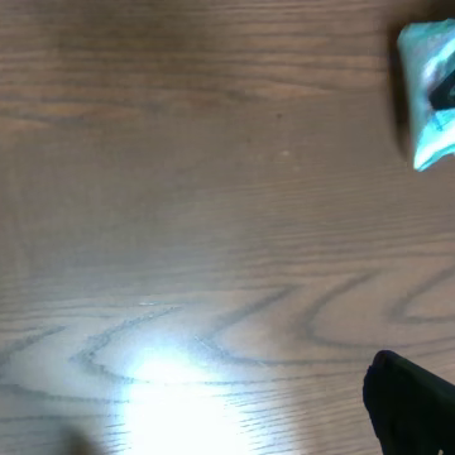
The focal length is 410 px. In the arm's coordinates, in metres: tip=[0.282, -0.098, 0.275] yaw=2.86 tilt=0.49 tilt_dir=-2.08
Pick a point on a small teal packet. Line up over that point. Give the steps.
Small teal packet: at (435, 43)
Where the gripper would land: (129, 272)
Gap right in the image ~ 0.260 m
Gap up in the image ~ 0.201 m
Image right, in the arm's axes = (cos(yaw), sin(yaw)) = (cos(2.86), sin(2.86)) = (-0.961, 0.278)
Image up, in the arm's axes = (-sin(yaw), cos(yaw)) = (-0.278, -0.961)
Move = gap right * image right + gap up * image up = 0.260 * (-0.961, 0.278) + 0.201 * (-0.278, -0.961) = (-0.306, -0.121) m
Goal = tip + move = (0.282, -0.098) + (-0.306, -0.121) = (-0.024, -0.219) m
Length of the move = sqrt((-0.306)**2 + (-0.121)**2) = 0.329 m
Already lined up (within 0.02 m)? 0.329 >= 0.02, so no
